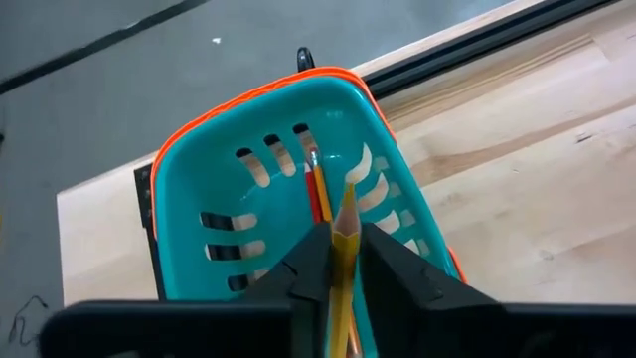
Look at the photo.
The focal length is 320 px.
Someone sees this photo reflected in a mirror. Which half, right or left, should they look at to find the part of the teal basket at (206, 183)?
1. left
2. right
2
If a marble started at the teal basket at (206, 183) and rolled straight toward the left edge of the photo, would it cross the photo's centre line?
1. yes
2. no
2
